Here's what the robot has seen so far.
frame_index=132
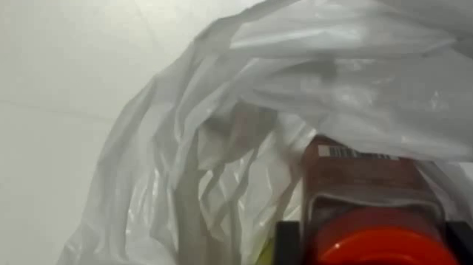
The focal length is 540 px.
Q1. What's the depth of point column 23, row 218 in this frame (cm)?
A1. 26.9

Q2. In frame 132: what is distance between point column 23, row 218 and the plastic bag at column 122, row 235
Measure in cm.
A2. 8.0

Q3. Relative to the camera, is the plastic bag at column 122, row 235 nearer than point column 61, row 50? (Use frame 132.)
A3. yes

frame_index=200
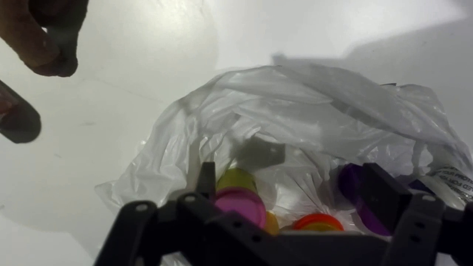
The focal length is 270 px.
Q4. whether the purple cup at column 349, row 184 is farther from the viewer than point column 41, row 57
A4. yes

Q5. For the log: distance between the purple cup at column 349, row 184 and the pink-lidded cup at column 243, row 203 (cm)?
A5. 10.4

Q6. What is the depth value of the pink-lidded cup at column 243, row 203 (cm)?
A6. 21.8

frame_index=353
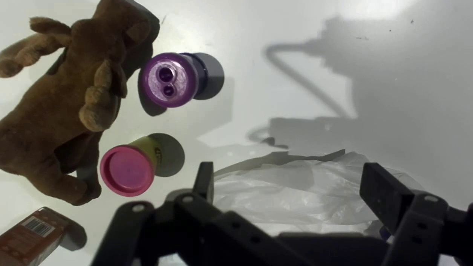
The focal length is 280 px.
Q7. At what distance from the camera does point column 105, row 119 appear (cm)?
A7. 22.1

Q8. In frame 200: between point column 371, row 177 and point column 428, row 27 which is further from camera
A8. point column 428, row 27

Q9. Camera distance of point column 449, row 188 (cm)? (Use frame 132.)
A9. 22.5

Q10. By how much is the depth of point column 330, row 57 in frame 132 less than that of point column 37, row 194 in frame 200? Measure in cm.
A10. 9.7

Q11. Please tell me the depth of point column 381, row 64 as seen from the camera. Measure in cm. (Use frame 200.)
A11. 23.3

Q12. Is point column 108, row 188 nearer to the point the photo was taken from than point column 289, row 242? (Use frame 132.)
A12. no

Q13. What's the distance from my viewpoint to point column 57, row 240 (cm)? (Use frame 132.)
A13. 26.9

